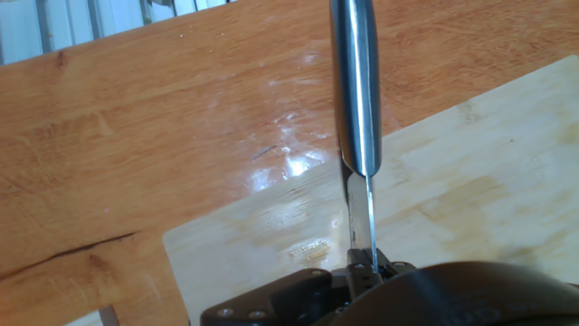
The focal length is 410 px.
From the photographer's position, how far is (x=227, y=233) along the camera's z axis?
293mm

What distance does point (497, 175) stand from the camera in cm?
28.9

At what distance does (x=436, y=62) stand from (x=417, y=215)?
0.411ft

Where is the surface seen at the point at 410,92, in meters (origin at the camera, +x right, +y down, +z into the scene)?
(0.090, -0.056, 0.321)

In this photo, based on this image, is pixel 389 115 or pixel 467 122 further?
pixel 389 115

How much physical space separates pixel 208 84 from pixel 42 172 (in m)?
0.149

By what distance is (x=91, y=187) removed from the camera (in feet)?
1.061

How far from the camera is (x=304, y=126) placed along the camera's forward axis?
32.2 cm

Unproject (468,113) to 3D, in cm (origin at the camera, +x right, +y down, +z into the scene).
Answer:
(12.6, -3.7, 30.0)

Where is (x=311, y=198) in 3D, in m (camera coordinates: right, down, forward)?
(0.012, 0.025, 0.295)

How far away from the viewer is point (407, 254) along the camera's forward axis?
11.13 inches

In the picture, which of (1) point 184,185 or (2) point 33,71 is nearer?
(1) point 184,185

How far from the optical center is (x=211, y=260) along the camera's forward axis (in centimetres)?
29.0

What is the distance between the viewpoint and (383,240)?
286 millimetres

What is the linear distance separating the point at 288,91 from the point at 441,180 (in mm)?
135

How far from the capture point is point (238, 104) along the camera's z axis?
0.329 metres

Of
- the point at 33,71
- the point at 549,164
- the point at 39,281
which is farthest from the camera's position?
the point at 33,71

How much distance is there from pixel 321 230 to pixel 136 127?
171 millimetres

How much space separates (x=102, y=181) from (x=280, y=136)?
0.473 ft

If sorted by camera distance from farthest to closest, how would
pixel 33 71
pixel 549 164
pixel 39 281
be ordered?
pixel 33 71, pixel 39 281, pixel 549 164

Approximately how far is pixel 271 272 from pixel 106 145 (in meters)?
0.168

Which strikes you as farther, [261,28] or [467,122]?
[261,28]

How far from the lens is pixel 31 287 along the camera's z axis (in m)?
0.311
